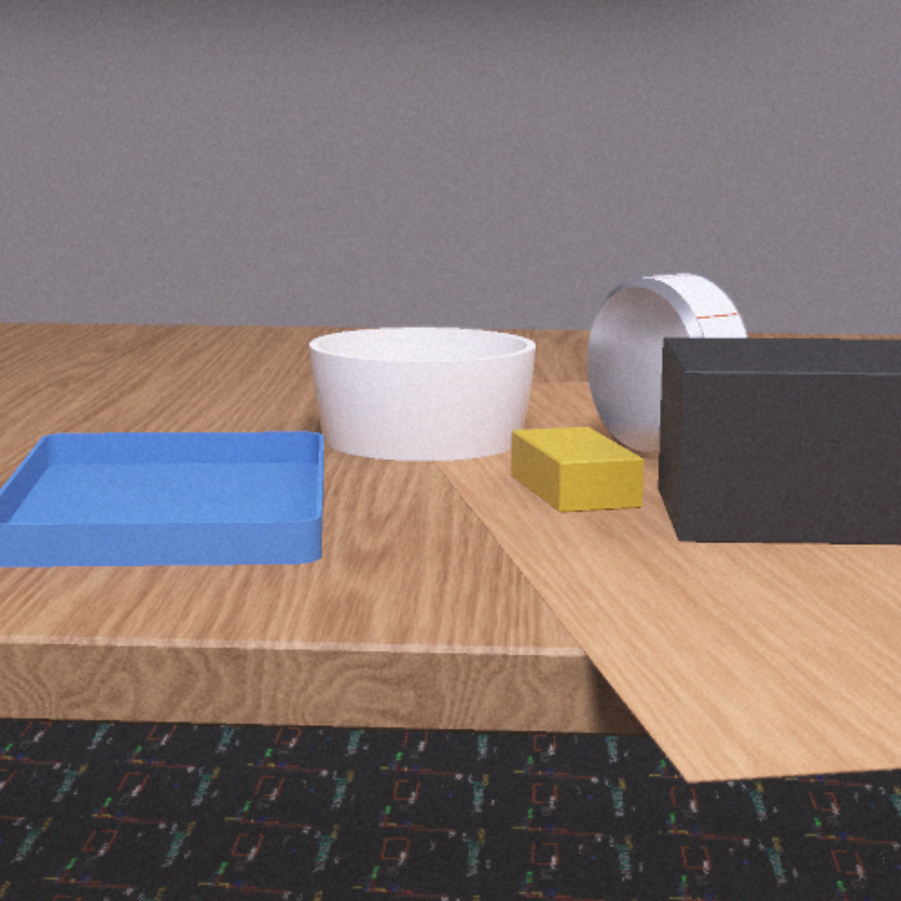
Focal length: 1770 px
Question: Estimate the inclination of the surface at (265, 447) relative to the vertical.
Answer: Approx. 0 deg.

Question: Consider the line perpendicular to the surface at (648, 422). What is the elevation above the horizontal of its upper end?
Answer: Approx. 0 deg.

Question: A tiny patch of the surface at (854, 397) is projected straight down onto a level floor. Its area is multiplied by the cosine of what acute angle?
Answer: Approx. 90 deg.

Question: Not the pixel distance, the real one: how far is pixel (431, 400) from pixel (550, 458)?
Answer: Approx. 97 mm.

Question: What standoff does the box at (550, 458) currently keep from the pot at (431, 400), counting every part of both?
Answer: Approx. 38 mm.

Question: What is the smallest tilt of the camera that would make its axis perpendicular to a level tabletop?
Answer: Approx. 78 deg.

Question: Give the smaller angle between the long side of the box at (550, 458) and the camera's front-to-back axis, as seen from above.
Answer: Approx. 15 deg.

